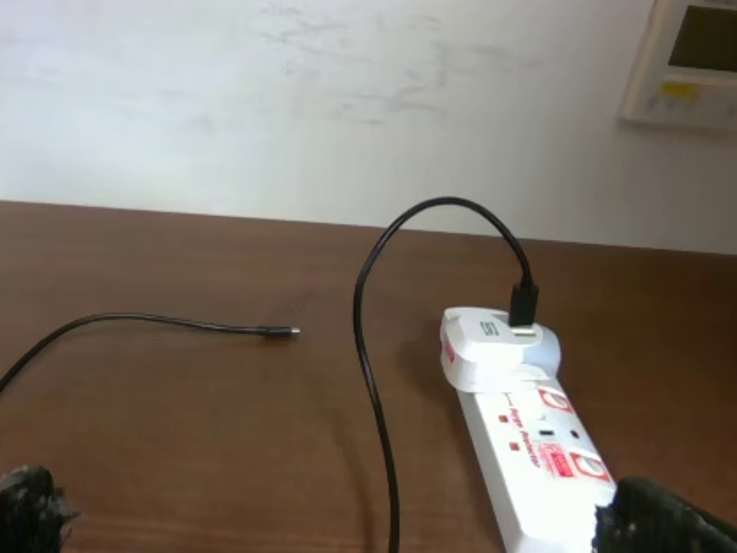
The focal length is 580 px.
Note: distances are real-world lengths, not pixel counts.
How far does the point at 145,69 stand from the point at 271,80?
0.394 feet

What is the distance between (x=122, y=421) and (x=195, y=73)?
0.356 m

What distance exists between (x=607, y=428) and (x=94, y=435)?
32.5 centimetres

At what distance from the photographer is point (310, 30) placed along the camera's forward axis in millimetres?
541

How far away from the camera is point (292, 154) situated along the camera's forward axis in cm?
59.7

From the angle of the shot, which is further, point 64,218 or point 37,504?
point 64,218

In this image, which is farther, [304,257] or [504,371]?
[304,257]

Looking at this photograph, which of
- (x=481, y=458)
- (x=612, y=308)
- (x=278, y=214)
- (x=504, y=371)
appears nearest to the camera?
(x=481, y=458)

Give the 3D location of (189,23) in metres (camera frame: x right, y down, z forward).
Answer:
(-0.166, -0.234, 0.527)

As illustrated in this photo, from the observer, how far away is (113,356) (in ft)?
1.269

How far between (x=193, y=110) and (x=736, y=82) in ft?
1.771

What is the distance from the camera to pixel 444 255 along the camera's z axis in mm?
601

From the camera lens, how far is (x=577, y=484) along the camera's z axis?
0.991ft

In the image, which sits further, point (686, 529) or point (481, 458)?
point (481, 458)

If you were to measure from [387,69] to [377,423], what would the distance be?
36.1 centimetres

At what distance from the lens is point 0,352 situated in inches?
14.75

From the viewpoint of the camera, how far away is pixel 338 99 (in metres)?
0.575

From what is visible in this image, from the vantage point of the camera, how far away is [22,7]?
0.506 m

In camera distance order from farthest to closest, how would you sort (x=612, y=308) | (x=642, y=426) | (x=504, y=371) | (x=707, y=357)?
(x=612, y=308), (x=707, y=357), (x=642, y=426), (x=504, y=371)

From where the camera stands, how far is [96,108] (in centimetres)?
55.5

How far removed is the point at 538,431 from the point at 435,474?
0.210 feet

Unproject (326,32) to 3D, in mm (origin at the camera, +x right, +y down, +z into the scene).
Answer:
(-40, -230, 544)

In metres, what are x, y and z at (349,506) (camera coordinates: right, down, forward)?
(-0.011, 0.123, 0.304)
